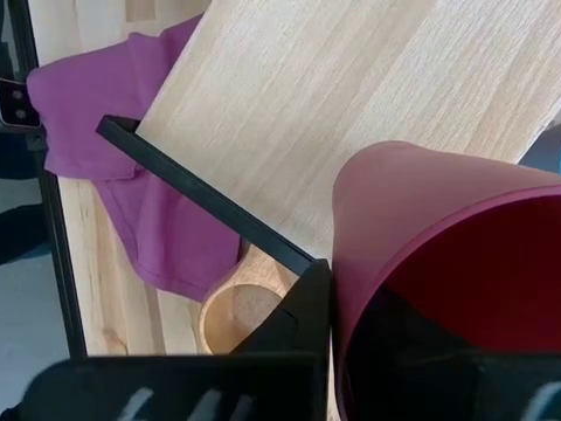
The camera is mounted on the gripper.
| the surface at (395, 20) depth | 8.2 inches |
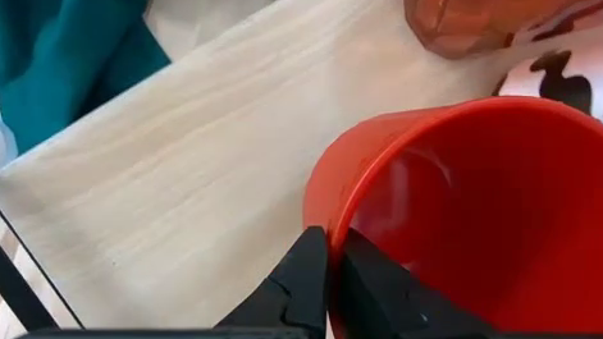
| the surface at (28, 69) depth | 12.7 inches |
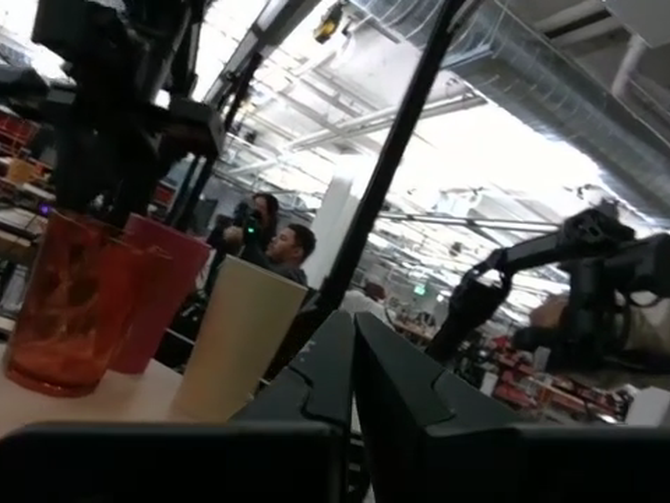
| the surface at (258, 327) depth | 14.4 inches |
